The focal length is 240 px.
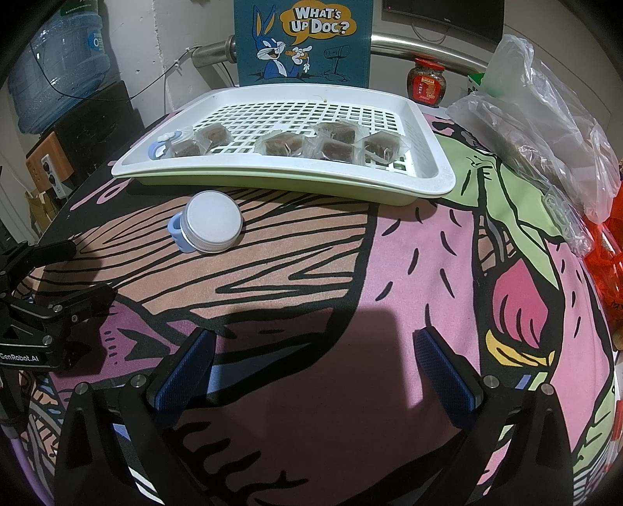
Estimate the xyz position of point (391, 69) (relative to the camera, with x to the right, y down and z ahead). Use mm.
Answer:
(172, -425, 382)

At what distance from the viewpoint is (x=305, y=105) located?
0.936 feet

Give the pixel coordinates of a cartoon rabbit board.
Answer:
(304, 43)

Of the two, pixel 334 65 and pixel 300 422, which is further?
pixel 334 65

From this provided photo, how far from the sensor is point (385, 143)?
0.573 ft

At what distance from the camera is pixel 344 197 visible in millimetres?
170

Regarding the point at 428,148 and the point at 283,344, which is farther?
the point at 428,148

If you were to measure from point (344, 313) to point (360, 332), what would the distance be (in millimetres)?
13

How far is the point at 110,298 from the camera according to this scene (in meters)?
0.12

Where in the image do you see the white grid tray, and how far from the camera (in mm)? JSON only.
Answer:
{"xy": [436, 171], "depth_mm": 146}

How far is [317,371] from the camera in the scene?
4.06 inches

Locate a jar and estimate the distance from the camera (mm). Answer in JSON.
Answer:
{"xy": [426, 82], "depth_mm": 332}

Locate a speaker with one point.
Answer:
[47, 171]

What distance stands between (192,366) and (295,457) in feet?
0.19

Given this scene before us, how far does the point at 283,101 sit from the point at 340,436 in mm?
389

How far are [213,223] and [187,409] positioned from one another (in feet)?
0.34

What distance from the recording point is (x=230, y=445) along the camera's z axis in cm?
8.0

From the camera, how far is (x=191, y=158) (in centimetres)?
15.2

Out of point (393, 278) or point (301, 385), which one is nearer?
point (301, 385)

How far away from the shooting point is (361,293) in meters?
0.13

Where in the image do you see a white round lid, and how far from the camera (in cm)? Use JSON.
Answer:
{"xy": [210, 226], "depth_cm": 13.1}

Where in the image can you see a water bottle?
(58,66)

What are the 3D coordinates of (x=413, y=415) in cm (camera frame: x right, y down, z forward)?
(4.6, 7.1, 8.7)
